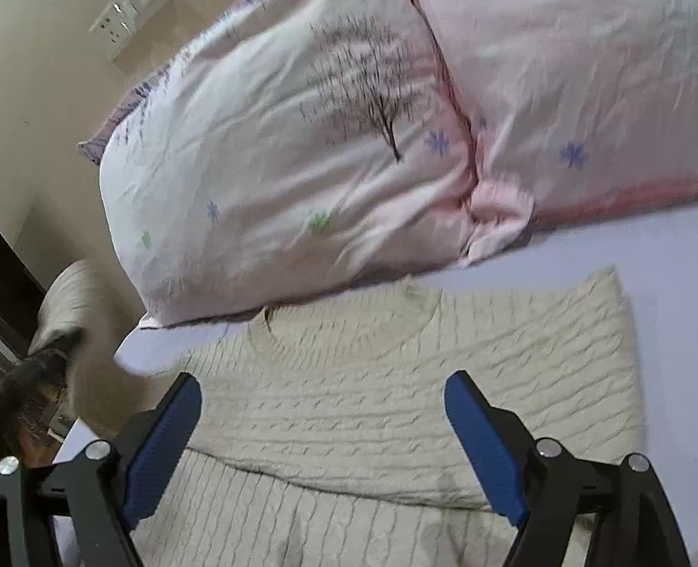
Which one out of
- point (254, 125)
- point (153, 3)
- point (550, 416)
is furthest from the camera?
point (153, 3)

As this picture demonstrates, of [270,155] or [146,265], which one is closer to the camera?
[270,155]

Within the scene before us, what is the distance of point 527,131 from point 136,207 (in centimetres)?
44.4

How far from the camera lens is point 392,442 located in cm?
21.8

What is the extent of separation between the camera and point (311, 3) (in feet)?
0.827

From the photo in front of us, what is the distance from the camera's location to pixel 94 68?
42.6 cm

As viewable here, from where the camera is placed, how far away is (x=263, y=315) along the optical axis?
386 mm

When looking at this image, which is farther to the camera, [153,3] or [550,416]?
[153,3]

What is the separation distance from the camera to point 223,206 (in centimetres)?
33.4

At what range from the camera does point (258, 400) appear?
0.985ft

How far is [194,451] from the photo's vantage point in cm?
28.7

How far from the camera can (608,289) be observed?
21.3 centimetres

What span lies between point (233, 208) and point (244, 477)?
0.248 meters

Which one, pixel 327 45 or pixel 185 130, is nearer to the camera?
pixel 327 45

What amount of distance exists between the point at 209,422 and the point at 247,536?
0.437 ft

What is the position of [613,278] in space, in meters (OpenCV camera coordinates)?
(0.202, -0.004, 0.215)

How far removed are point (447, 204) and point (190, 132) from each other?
268 millimetres

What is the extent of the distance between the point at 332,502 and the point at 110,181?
0.508 m

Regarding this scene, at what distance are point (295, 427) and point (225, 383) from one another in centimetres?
11.5

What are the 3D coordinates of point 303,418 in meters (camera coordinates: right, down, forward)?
(-0.035, 0.107, 0.265)

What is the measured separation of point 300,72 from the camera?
273 mm

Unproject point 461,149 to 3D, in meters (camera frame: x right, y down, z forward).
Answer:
(0.107, -0.125, 0.306)

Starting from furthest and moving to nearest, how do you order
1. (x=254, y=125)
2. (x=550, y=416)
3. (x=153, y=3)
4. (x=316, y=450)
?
(x=153, y=3) → (x=254, y=125) → (x=316, y=450) → (x=550, y=416)
